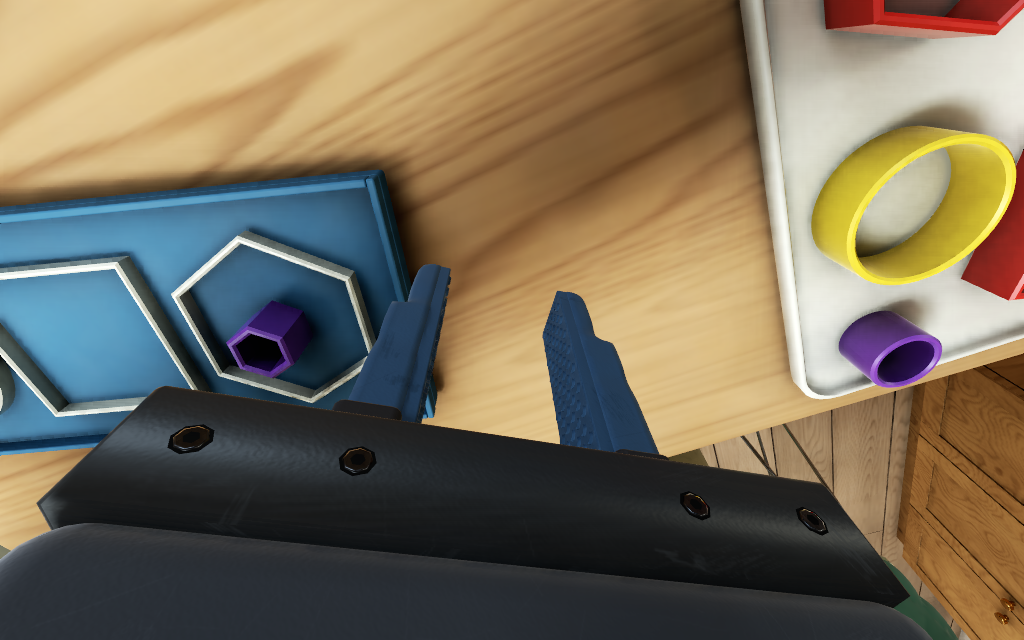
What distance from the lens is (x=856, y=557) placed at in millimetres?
63

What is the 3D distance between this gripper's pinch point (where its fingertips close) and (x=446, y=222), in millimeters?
69

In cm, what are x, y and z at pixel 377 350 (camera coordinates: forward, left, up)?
(9.7, 3.1, -0.7)

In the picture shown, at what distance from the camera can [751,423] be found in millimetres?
279

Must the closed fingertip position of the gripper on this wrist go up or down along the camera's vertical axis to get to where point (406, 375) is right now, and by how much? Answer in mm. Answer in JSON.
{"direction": "down", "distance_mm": 18}

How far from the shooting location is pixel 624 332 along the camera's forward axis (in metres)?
0.238

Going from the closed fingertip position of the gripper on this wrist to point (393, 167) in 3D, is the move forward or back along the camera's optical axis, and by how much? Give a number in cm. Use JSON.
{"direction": "forward", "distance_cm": 3.5}

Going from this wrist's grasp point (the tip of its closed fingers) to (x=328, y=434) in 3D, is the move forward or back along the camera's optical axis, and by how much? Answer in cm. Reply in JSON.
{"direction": "back", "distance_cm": 9.3}

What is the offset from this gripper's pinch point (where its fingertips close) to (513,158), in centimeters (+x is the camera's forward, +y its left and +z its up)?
(3.5, -0.5, 6.6)

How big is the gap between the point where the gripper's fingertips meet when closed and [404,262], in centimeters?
7.6

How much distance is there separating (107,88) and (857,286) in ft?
1.171

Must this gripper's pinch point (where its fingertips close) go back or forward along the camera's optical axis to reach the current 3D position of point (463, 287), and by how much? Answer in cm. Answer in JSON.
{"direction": "forward", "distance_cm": 6.8}

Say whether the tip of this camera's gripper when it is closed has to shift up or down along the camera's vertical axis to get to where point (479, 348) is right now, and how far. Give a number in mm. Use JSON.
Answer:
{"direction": "down", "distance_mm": 23}

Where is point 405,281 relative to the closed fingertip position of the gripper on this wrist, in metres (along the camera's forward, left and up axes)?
(0.053, 0.048, 0.013)

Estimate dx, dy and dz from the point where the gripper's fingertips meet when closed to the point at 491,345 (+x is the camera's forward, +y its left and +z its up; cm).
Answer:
(8.7, 0.7, -2.1)

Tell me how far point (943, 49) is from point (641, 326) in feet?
0.537

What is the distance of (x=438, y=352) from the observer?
0.792 ft

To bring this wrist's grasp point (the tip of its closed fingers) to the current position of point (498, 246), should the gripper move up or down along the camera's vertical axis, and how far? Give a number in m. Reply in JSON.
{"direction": "up", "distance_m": 0.030}

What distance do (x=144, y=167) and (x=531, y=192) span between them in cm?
17.2

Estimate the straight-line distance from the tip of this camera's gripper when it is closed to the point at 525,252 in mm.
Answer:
66
